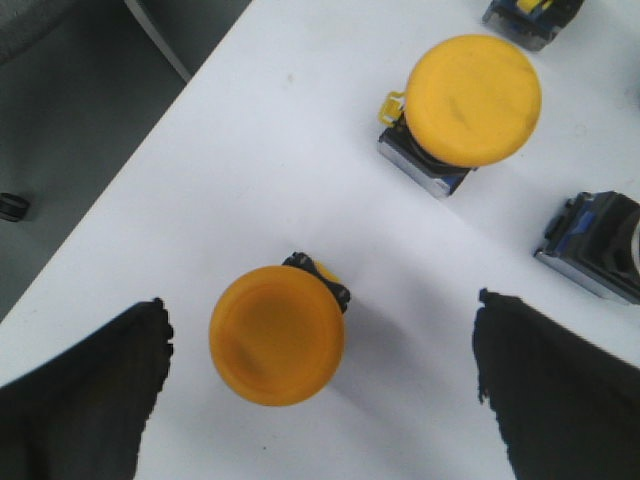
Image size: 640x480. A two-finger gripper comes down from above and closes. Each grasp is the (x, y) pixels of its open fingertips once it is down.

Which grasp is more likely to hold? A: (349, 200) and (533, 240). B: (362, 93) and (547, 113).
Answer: B

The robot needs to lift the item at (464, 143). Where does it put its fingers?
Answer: [[380, 69], [522, 182]]

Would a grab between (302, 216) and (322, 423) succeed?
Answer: Yes

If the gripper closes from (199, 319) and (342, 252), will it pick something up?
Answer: Yes

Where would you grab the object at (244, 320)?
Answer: [[219, 261], [359, 381]]

